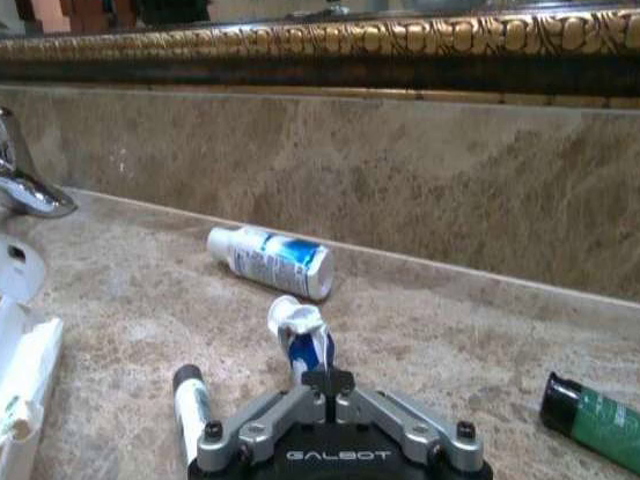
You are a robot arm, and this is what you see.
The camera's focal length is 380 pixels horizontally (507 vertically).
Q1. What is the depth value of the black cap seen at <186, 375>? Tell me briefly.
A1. About 24.8 cm.

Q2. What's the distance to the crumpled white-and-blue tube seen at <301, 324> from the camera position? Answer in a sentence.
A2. The crumpled white-and-blue tube seen at <301, 324> sits about 24.1 cm away.

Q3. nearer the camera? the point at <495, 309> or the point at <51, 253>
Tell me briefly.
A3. The point at <495, 309>.

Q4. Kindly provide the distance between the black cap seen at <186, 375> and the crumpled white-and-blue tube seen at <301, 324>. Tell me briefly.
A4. It comes to 8.3 cm.

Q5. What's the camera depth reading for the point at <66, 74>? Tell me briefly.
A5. I'd estimate 54.8 cm.

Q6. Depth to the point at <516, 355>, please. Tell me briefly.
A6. About 29.0 cm.

